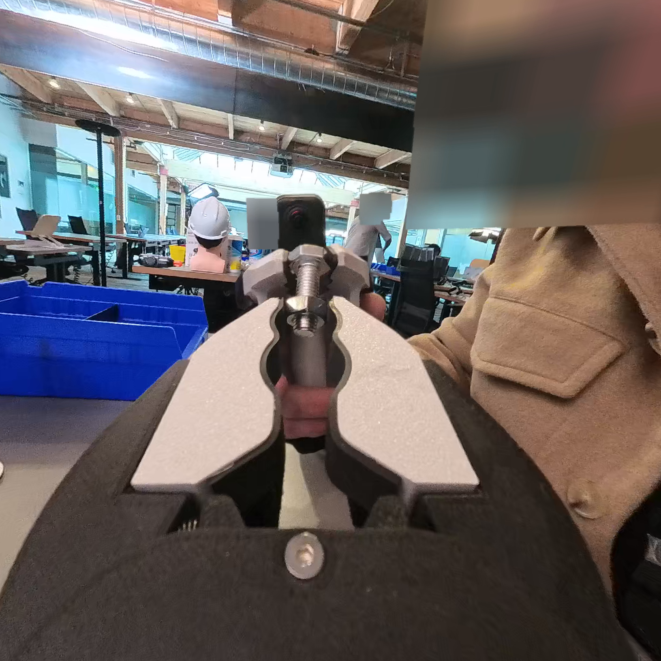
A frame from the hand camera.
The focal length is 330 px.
(1) Is the white hard hat at (209, 217) or the tabletop at (24, 428) the nearer one? Return JSON.
Solution: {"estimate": "tabletop"}
(2) Estimate the distance that separates the beige jacket at (550, 360) and the tabletop at (24, 428). (Unit: inches) Return JSON.
Solution: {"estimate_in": 19.4}
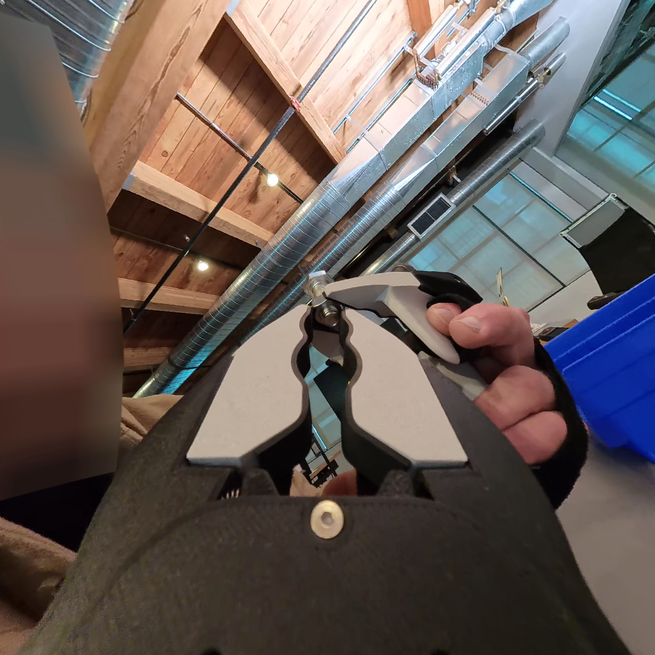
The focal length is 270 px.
(3) Is the nut at (323, 304) or pixel (177, 52) the nearer one? Return JSON.
Solution: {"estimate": "nut at (323, 304)"}
(4) Estimate the distance that separates the nut at (323, 304) and pixel (401, 205). (Unit: inches) Return JSON.
Solution: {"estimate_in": 150.4}
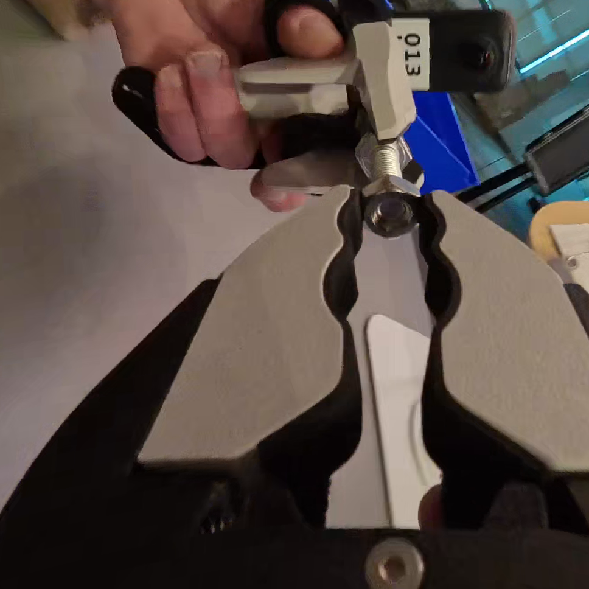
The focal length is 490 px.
(5) Is pixel (213, 33) or the nut at (386, 215) the nearer one? Return JSON.
Solution: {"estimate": "nut at (386, 215)"}
(6) Estimate the distance that separates the nut at (386, 215) and pixel (58, 224). (Unit: inches) Return JSON.
Solution: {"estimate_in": 7.1}
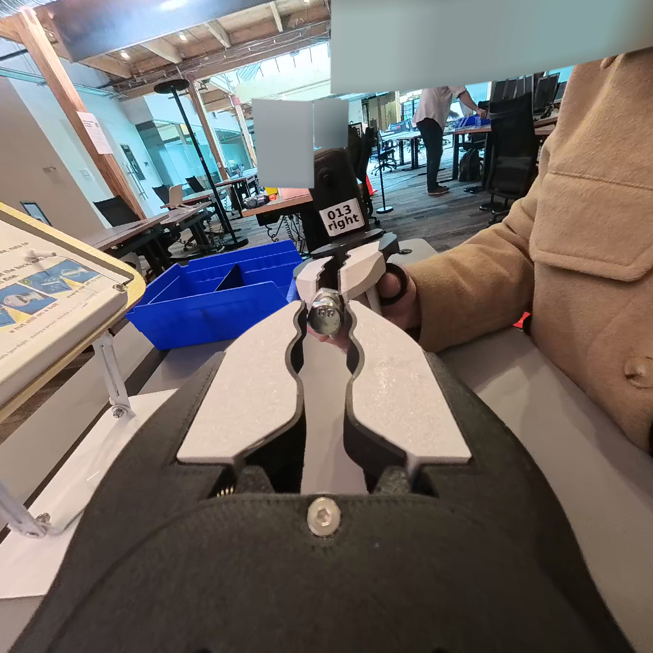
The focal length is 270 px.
(7) Is the steel bolt at (325, 318) or the instruction board at (53, 300) the nearer one? Return JSON.
Solution: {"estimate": "steel bolt"}
(8) Estimate the distance that separates the blue divided bin at (212, 304) and pixel (110, 382). (Unit: inches) Return JSON.
Solution: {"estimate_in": 6.7}
